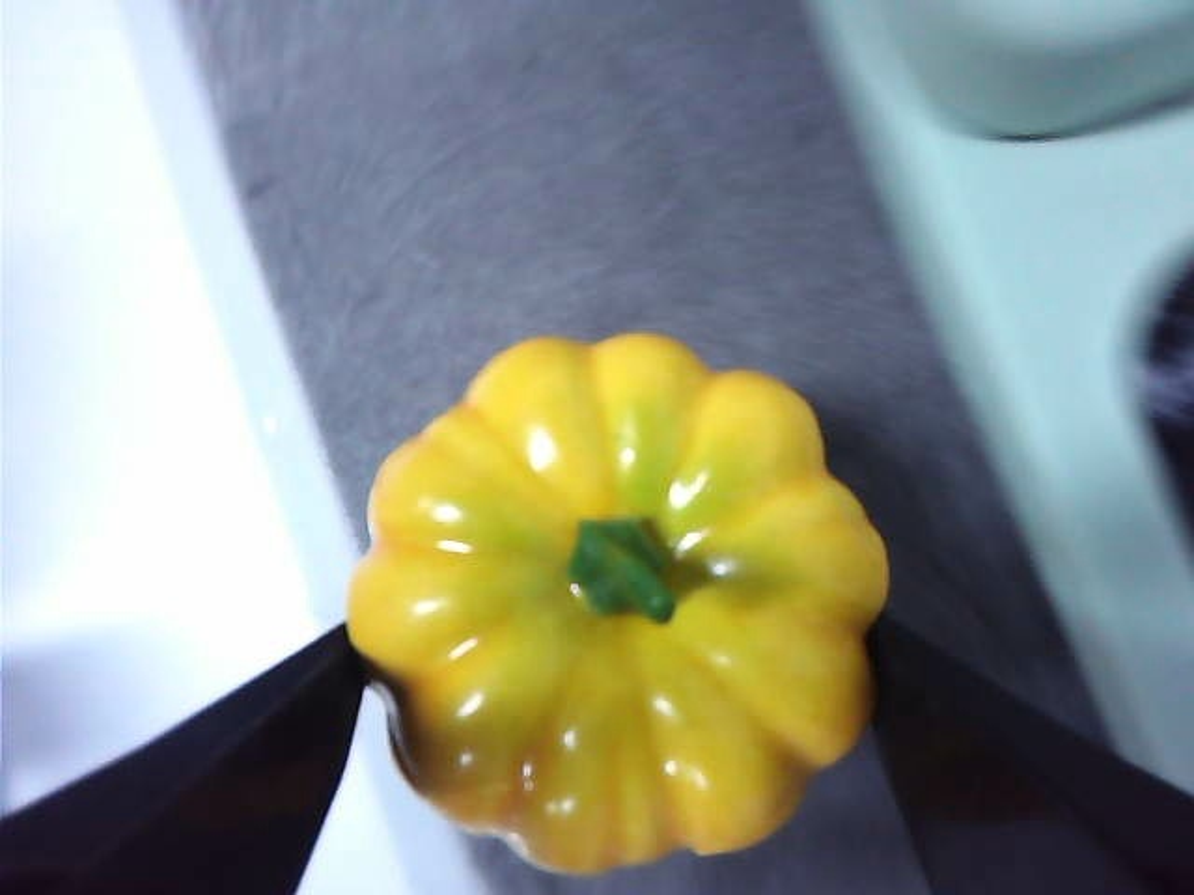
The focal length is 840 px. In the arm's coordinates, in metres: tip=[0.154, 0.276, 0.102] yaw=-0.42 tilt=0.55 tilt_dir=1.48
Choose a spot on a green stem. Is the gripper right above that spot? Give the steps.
Green stem: pixel (620, 558)
Going straight down, the gripper lands at: (618, 646)
Gap right in the picture: about 0.005 m
Gap up in the picture: about 0.012 m
Picture right, in the arm's axes = (cos(yaw), sin(yaw)) = (cos(-0.42), sin(-0.42)) = (0.913, -0.408)
Picture up, in the arm's axes = (-sin(yaw), cos(yaw)) = (0.408, 0.913)
Move = gap right * picture right + gap up * picture up = 0.005 * (0.913, -0.408) + 0.012 * (0.408, 0.913) = (0.009, 0.009) m
New position = tip + move = (0.154, 0.276) + (0.009, 0.009) = (0.163, 0.285) m
Distance to move = sqrt(0.009^2 + 0.009^2) = 0.013 m
Lined up (within 0.02 m)? 0.013 < 0.02, so yes
